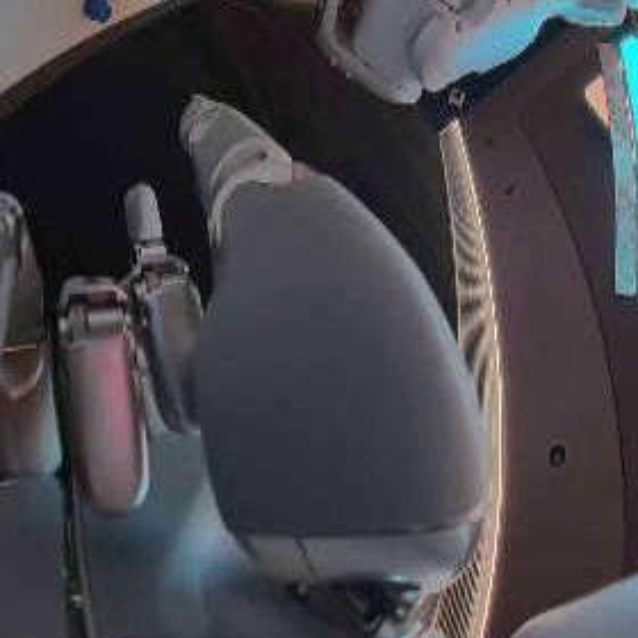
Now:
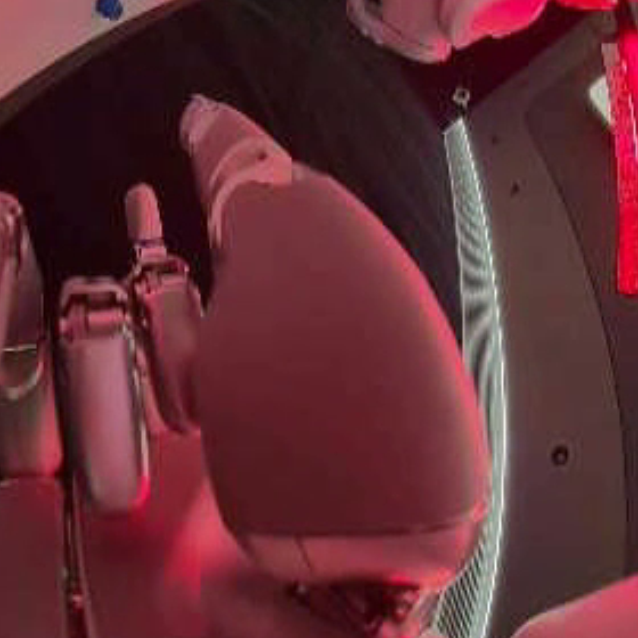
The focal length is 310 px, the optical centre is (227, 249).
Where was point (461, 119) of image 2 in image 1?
[456, 120]
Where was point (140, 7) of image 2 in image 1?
[130, 9]
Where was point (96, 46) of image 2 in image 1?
[87, 48]
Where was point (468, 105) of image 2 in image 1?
[463, 106]
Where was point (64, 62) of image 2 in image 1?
[53, 65]
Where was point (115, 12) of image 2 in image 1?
[103, 14]
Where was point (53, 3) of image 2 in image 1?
[40, 6]
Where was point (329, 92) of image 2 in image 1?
[324, 92]
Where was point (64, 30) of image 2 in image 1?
[52, 33]
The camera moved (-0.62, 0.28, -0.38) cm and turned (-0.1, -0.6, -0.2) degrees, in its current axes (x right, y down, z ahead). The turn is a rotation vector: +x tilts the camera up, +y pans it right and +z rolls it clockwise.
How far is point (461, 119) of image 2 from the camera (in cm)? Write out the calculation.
In image 1: (456, 120)
Lens distortion: too large to triangulate
Depth by eye ~ 222.0 cm
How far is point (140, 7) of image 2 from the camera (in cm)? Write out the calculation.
In image 1: (130, 9)
Lens distortion: too large to triangulate
Depth by eye ~ 31.5 cm
